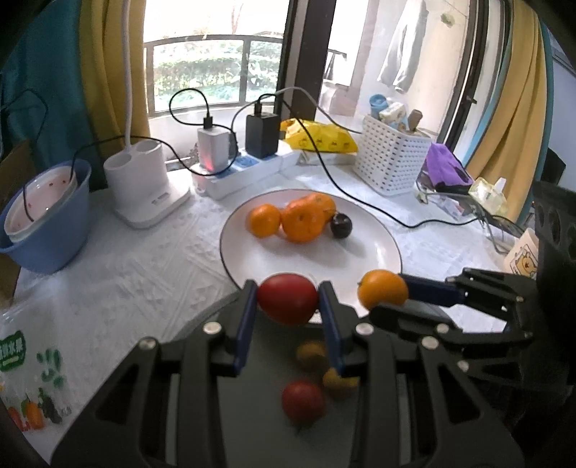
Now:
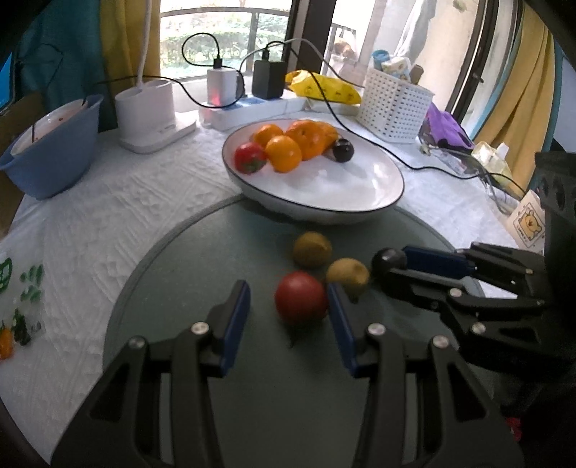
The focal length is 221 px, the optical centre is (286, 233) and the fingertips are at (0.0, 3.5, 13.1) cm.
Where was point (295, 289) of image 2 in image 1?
[298, 393]
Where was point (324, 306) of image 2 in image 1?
[322, 408]
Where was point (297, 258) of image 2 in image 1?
[299, 362]
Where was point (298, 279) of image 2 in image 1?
[300, 385]
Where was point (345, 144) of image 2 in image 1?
[343, 222]
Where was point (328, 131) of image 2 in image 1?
[325, 205]
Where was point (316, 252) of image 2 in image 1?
[316, 359]
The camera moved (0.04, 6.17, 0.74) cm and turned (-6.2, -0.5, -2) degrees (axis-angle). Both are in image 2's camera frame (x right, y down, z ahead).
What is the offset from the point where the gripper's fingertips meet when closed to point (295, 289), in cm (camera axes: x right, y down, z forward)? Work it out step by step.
In image 1: (298, 393)
Lens distortion: too large to triangulate
Estimated depth ≈ 11.1 cm
Right of the camera = (x - centre x) × depth / focal length = (295 - 286) × 11.1 / 221 = 0.5 cm
Down from the camera = (y - centre y) × depth / focal length = (289 - 233) × 11.1 / 221 = 2.8 cm
From the fingertips = (right, down, depth) - fingertips = (0.5, 2.8, 11.1) - (0.0, 3.5, 13.1) = (0.5, -0.7, -2.0) cm
Would the fingertips close on that exact spot? maybe
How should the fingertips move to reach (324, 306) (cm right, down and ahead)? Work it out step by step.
In image 1: (322, 408)
Lens distortion: too large to triangulate
Estimated depth ≈ 11.3 cm
Right of the camera ≈ 2.0 cm
Down from the camera ≈ 3.9 cm
From the fingertips = (right, down, depth) - fingertips = (2.0, 3.9, 11.3) - (0.0, 3.5, 13.1) = (2.0, 0.4, -1.8) cm
Would the fingertips close on that exact spot? maybe
